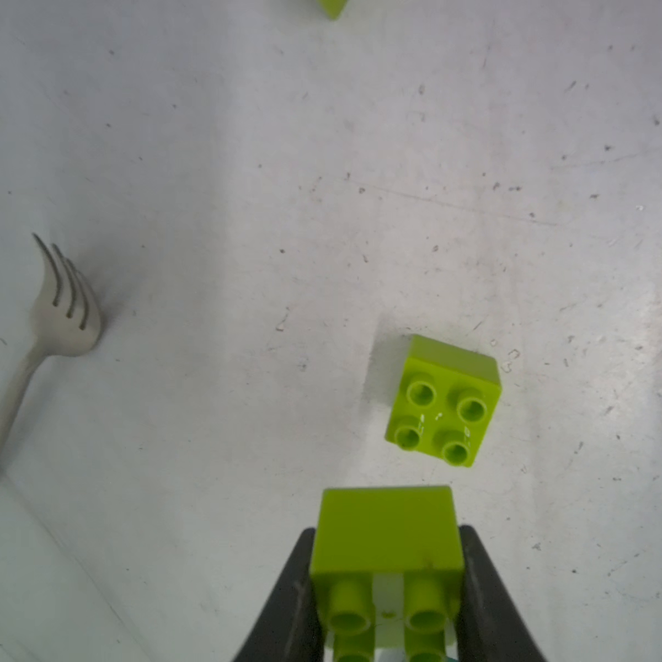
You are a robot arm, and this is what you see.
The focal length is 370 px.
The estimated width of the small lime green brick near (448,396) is 3 cm.
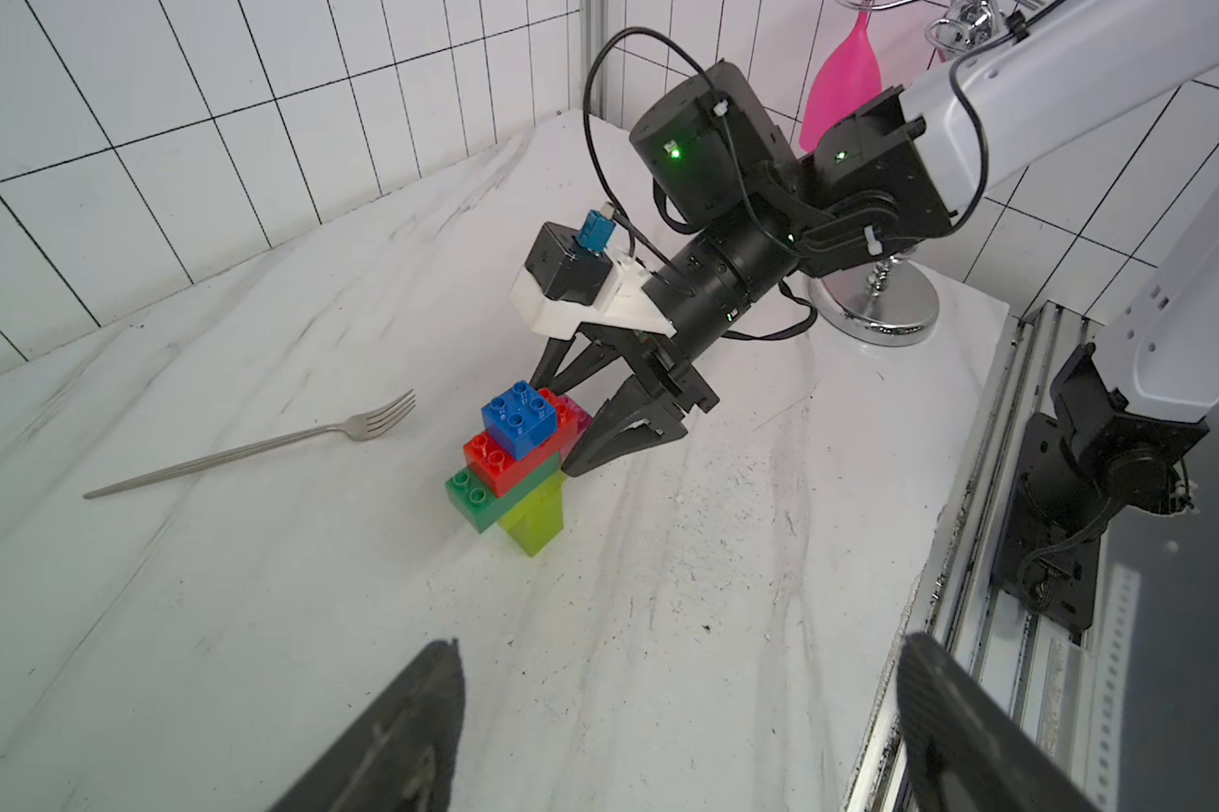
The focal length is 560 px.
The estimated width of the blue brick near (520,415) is 4 cm.
